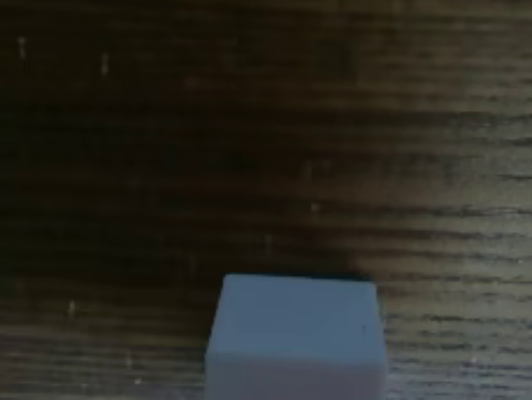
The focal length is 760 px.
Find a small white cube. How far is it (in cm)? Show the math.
Location: (298, 359)
Opposite edges: (210, 341), (385, 345)
Size in pixels = sqrt((385 - 210)^2 + (345 - 341)^2) = 175 px
Real size ≈ 2.6 cm
Distance = focal length * real size / size in pixels = 760 * 2.6 / 175 = 11.3 cm
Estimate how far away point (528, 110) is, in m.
0.120
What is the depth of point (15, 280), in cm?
13.1
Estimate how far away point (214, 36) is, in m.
0.116
